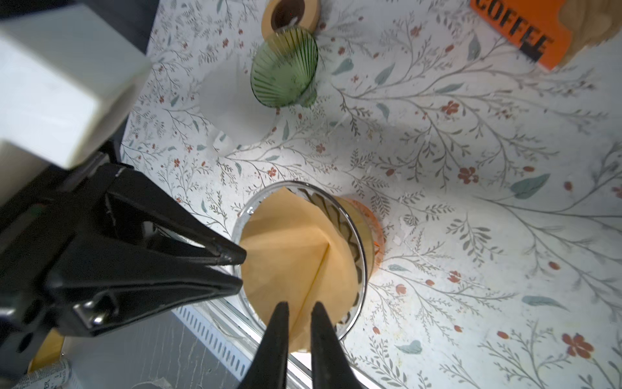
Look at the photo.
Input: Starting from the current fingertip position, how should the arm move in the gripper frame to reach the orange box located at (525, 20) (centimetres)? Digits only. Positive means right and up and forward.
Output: [+21.7, +12.8, +18.7]
